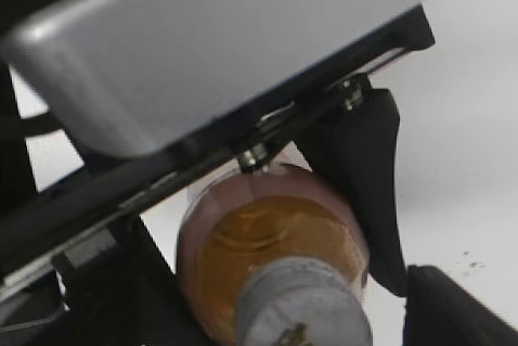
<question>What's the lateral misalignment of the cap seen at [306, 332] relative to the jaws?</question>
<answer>6 millimetres right.</answer>
